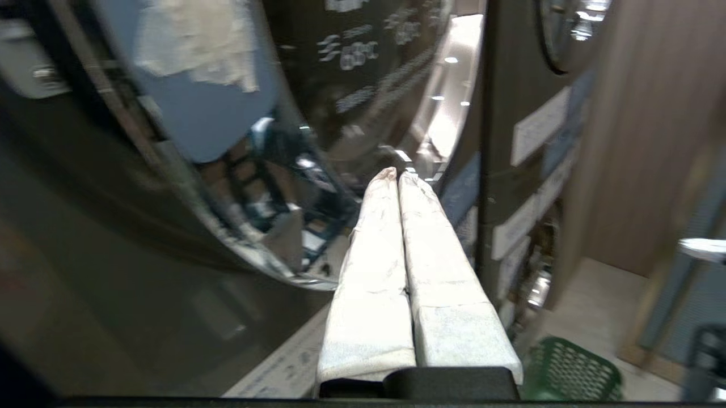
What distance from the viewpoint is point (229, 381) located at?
333mm

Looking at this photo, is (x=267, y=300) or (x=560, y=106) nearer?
(x=267, y=300)

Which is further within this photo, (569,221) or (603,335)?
(603,335)

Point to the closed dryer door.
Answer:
(215, 141)

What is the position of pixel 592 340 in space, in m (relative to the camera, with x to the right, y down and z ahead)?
(1.032, 0.601, 1.668)

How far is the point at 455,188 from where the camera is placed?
60.7cm

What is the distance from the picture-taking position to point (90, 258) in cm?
23.2

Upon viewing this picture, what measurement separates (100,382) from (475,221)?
0.624m

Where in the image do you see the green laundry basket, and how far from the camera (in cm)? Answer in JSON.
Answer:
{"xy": [570, 368], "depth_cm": 142.4}

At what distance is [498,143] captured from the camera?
2.413ft

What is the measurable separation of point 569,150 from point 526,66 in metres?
0.474

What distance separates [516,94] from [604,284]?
5.296 ft

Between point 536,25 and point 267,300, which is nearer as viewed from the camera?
point 267,300

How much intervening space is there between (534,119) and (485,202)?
0.203 metres

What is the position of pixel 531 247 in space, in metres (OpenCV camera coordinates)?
(0.470, 0.112, 1.045)

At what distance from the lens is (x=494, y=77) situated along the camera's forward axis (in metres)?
0.663

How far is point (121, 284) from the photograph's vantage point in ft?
0.816

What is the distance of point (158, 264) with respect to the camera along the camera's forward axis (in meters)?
0.265

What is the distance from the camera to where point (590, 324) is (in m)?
1.726
